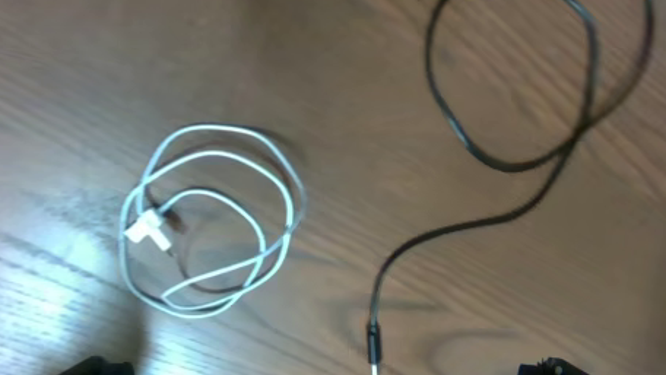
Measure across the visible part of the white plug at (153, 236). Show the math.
True size ≈ 3.0 cm
Edges: (137, 220), (167, 250)
Apparent size = √((167 − 137)² + (250 − 220)²) = 42 px
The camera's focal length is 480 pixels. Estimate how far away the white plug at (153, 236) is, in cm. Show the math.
Depth = focal length × true size ÷ apparent size = 480 × 3.0 ÷ 42 = 34.3 cm
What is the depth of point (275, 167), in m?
0.353
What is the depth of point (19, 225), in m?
0.315
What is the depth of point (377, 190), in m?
0.380
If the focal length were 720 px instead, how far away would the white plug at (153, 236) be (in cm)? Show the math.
Depth = focal length × true size ÷ apparent size = 720 × 3.0 ÷ 42 = 51.4 cm
